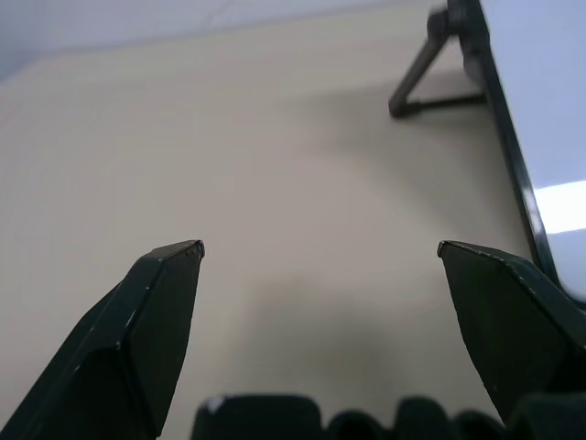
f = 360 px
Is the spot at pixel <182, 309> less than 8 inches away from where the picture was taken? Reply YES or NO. YES
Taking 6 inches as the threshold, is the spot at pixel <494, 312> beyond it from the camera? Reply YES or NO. NO
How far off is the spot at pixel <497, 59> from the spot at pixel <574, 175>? A straight line from the spot at pixel <574, 175> to the spot at pixel <497, 59> would be 5.6 centimeters long.
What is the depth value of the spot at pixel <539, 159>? From where the picture was taken, the spot at pixel <539, 159> is about 13.3 centimeters away.
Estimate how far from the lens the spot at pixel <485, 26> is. The camera sees the spot at pixel <485, 26> at a depth of 14.9 centimeters.
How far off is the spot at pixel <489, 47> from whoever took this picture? The spot at pixel <489, 47> has a depth from the camera of 14.8 centimeters.
